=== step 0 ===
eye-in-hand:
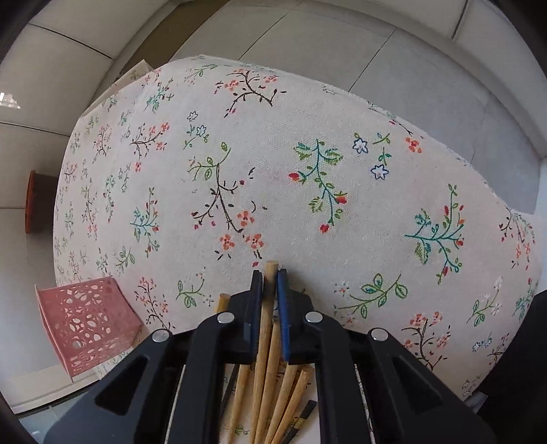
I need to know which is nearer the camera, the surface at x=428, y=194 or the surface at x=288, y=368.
surface at x=428, y=194
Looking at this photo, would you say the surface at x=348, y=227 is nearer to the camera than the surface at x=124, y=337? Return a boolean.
True
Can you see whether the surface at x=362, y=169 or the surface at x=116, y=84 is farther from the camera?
surface at x=116, y=84
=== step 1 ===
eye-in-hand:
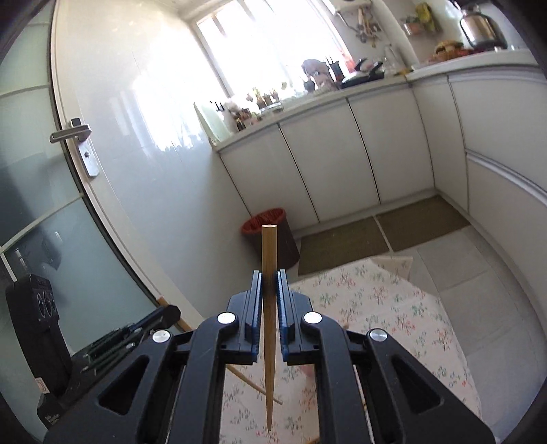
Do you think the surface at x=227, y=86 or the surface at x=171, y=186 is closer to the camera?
surface at x=171, y=186
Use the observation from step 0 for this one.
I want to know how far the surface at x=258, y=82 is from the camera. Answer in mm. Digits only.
124
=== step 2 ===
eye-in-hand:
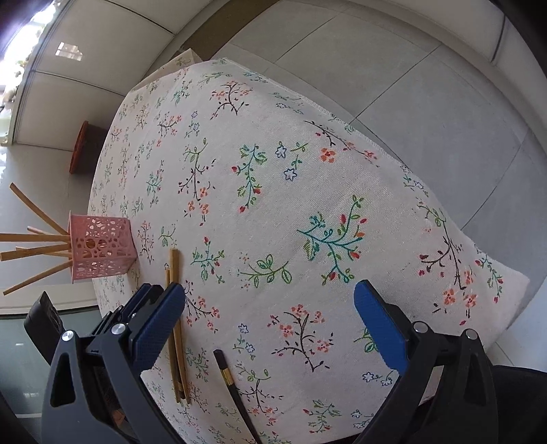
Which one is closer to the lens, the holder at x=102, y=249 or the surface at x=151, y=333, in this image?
surface at x=151, y=333
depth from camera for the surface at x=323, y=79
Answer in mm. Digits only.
387
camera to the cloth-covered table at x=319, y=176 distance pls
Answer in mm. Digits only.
130
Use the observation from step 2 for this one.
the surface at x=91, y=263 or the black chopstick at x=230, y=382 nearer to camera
black chopstick at x=230, y=382
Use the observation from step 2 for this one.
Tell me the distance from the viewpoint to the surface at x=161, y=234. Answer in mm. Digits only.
218
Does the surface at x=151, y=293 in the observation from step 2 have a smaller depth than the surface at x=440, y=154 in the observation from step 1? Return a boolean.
True
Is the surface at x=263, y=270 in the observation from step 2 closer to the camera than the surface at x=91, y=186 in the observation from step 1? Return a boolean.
True
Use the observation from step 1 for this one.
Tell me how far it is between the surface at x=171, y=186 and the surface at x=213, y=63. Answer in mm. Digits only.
1467
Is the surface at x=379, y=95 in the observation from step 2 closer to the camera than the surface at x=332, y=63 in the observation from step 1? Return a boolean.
True
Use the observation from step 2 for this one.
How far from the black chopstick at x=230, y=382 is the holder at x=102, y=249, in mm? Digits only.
224
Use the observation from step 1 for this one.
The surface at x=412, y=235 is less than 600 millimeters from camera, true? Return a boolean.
False
